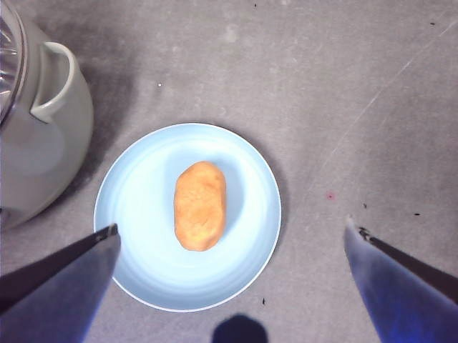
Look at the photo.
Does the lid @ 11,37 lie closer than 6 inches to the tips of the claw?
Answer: Nope
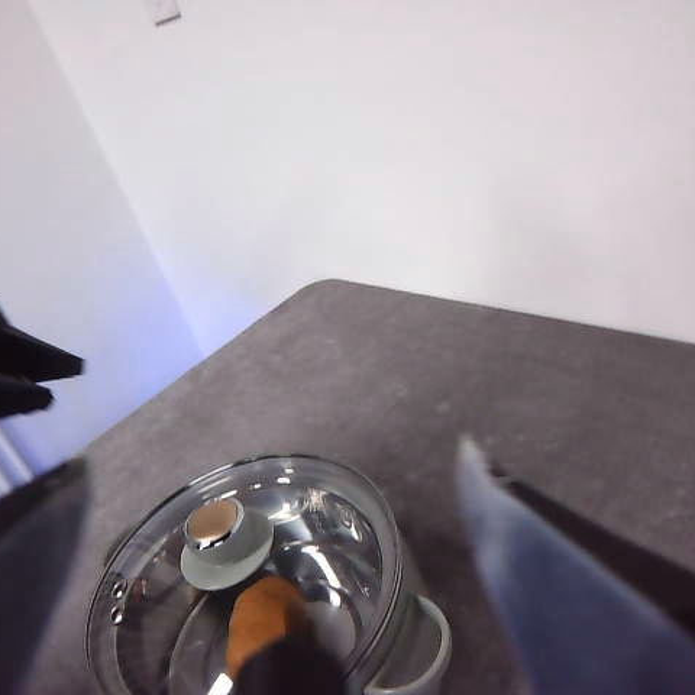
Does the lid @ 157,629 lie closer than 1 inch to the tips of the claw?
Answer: Nope
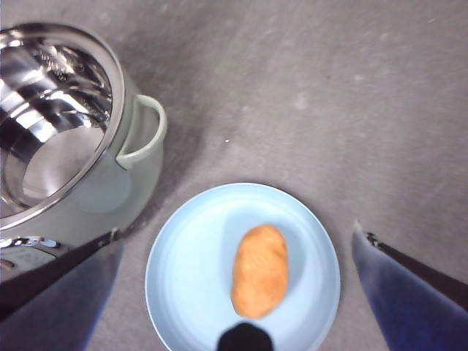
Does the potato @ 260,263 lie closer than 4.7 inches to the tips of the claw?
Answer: Nope
